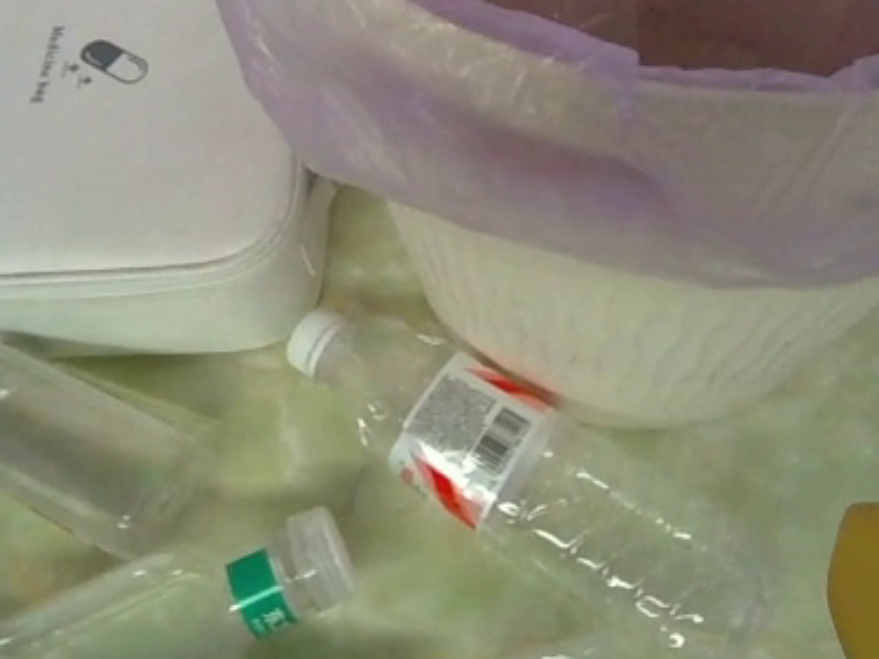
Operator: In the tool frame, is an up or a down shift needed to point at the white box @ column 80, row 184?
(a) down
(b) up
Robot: (a)
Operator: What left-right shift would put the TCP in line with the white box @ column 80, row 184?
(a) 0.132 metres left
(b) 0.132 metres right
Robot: (a)
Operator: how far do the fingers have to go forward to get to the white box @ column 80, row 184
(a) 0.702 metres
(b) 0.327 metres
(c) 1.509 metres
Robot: (b)
